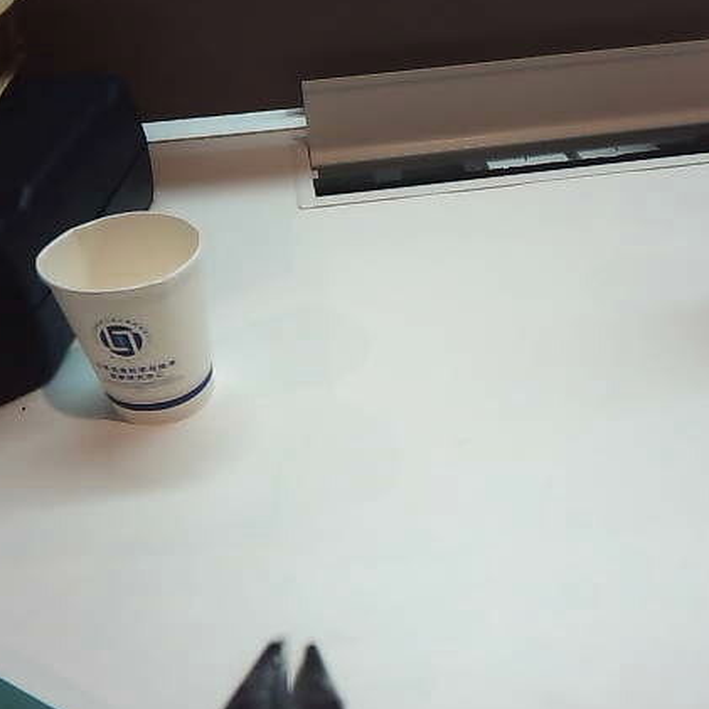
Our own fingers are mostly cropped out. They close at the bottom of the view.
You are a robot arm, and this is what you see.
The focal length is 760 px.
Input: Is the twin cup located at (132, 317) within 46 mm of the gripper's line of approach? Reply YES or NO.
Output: NO
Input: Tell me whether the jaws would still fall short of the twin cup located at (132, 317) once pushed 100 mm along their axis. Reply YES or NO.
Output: YES
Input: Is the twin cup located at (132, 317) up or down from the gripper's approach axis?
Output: down
